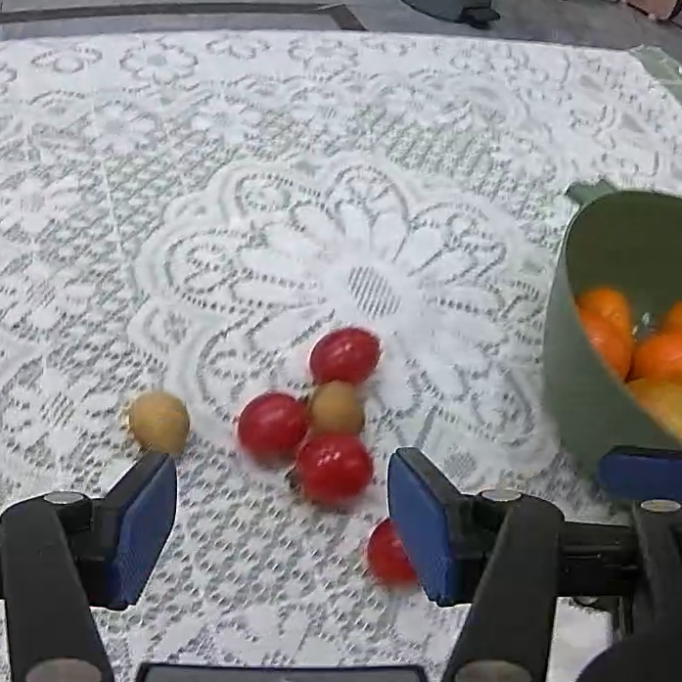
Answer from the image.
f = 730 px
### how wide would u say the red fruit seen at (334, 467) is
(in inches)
1.3

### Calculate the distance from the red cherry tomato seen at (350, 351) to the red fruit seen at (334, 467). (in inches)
2.5

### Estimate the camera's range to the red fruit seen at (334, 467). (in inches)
11.5

